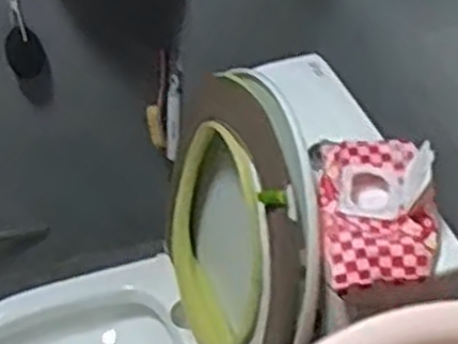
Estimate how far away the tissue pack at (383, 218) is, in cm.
85.8
